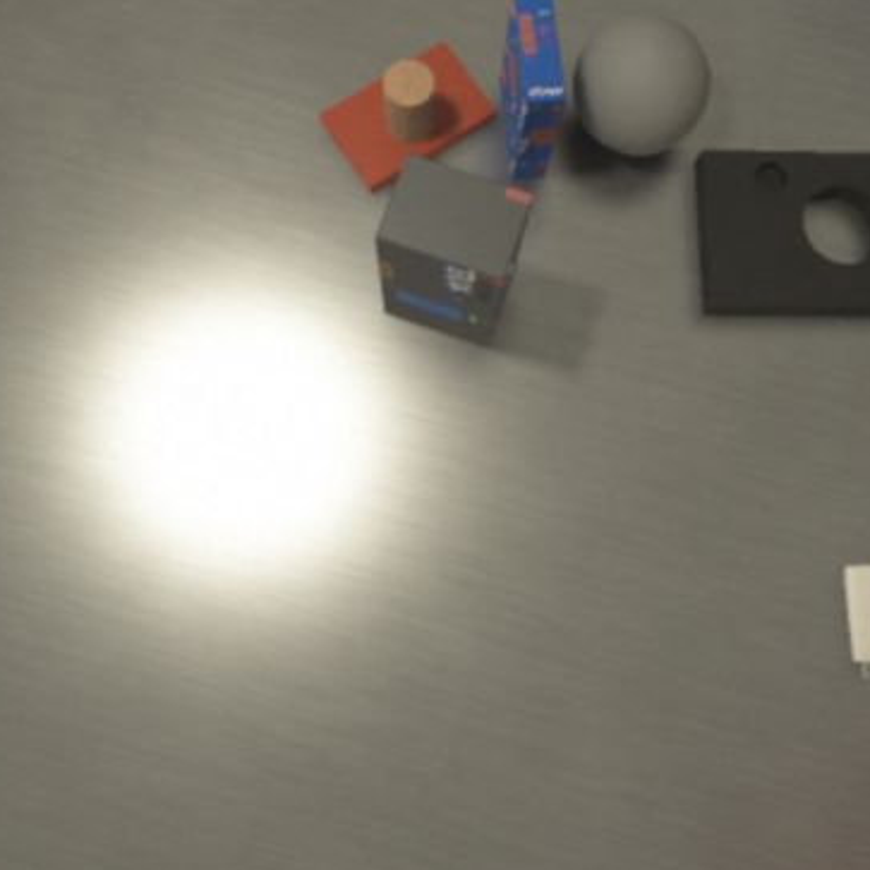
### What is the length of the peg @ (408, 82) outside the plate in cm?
3.7 cm.

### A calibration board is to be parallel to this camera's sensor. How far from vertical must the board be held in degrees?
80°.

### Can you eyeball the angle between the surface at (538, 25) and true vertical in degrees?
90°.

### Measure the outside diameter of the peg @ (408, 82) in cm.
2.2 cm.

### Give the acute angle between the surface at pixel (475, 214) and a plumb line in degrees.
90°.

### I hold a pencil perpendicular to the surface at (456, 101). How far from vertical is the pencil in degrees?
0°.

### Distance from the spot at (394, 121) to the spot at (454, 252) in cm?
11.5 cm.

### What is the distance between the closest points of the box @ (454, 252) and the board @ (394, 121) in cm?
3.0 cm.

